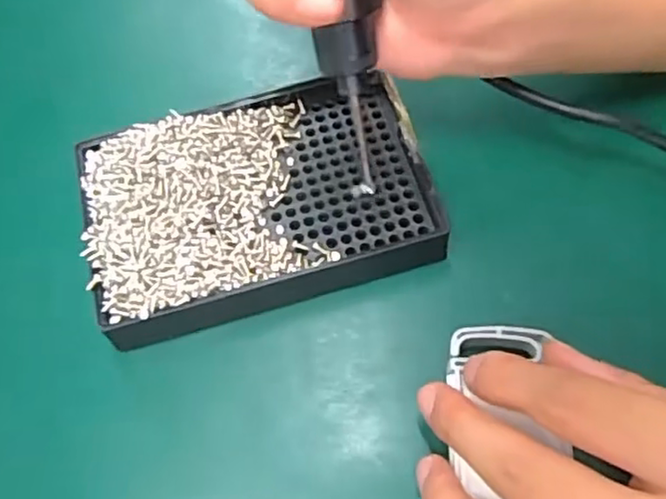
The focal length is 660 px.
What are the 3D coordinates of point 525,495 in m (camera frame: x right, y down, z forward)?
(0.051, 0.065, 0.173)

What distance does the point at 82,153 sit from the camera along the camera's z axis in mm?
278

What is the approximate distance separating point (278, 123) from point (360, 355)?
0.107 meters

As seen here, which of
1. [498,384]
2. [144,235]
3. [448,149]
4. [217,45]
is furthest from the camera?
[217,45]

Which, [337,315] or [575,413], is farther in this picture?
[337,315]

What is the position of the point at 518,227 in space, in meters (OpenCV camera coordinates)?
(0.077, -0.009, 0.273)

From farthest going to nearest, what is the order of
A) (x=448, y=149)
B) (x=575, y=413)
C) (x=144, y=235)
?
(x=448, y=149)
(x=144, y=235)
(x=575, y=413)

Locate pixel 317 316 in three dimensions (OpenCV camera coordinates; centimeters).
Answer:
(-0.6, 2.7, 26.4)

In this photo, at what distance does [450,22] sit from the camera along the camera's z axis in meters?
0.208

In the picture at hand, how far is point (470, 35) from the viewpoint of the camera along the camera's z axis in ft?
0.700

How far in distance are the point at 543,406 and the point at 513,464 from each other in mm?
18

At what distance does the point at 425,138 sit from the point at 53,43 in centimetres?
20.5

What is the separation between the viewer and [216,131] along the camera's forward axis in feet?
0.915

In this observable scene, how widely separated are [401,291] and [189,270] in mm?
84

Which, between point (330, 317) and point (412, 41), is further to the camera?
point (330, 317)

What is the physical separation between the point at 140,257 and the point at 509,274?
0.145m

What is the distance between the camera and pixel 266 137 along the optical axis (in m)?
0.283

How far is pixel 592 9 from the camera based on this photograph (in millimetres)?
221

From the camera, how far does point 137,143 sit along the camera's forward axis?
27.2 centimetres

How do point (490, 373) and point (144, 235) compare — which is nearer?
point (490, 373)

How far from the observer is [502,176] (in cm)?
28.3

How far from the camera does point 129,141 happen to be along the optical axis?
273 millimetres

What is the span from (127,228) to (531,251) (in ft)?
0.529
